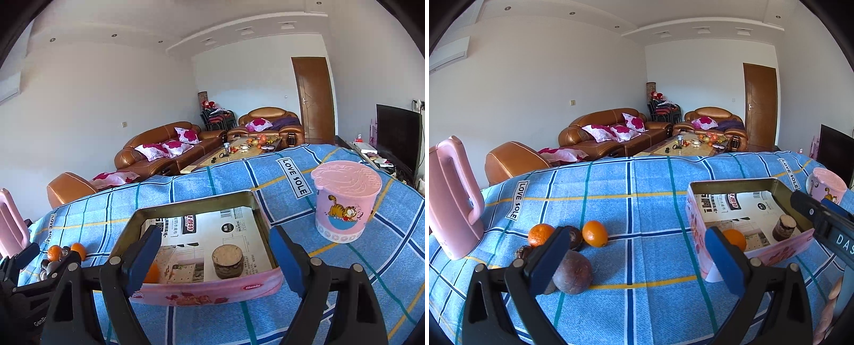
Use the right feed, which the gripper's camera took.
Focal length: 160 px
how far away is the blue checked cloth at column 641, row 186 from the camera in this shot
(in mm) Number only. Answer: 291
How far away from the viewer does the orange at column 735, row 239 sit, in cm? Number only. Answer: 15.6
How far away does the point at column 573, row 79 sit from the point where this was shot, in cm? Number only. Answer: 221.4
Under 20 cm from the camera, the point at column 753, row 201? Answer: no
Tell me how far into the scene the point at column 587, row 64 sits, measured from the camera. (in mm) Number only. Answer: 2321
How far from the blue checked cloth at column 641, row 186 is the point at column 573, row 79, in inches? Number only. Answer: 110.8
